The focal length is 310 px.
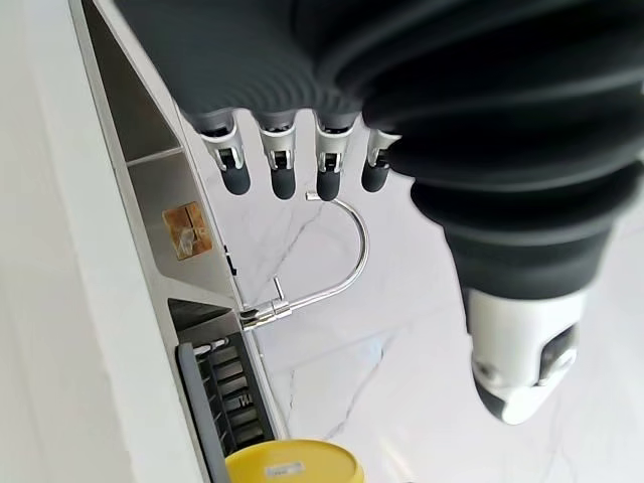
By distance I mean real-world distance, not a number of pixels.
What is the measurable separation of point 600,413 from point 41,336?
1042mm

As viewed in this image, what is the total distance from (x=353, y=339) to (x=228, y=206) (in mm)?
453

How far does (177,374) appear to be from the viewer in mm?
262

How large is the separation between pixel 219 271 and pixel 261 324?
0.142 metres

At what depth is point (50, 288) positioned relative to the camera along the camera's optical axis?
187 mm

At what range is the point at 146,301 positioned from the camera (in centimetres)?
25.4

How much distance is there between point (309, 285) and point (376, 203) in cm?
27.9

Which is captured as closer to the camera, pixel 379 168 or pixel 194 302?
pixel 379 168

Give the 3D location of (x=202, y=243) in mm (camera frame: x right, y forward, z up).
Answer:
(-260, 656, 37)

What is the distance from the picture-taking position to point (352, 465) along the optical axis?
381 mm

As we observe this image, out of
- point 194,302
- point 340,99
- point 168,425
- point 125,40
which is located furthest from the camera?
point 125,40

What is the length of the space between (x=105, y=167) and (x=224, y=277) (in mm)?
400

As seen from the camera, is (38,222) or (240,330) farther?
(240,330)

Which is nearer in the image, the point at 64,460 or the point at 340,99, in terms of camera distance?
the point at 340,99

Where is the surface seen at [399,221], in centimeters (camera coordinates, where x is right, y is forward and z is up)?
(18.9, 81.9, 10.1)

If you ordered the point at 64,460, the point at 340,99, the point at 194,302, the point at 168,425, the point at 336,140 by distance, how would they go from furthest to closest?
the point at 194,302
the point at 168,425
the point at 64,460
the point at 336,140
the point at 340,99

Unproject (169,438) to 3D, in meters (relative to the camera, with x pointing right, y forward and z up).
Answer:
(-0.109, 0.218, -0.122)

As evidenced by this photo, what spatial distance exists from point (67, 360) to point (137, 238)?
122mm

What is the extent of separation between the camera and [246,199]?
0.803 metres

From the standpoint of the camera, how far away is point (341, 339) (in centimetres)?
75.1

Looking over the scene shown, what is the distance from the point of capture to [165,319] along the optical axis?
10.77 inches

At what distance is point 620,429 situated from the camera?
74.1 centimetres

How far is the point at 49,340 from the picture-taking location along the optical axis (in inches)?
7.18
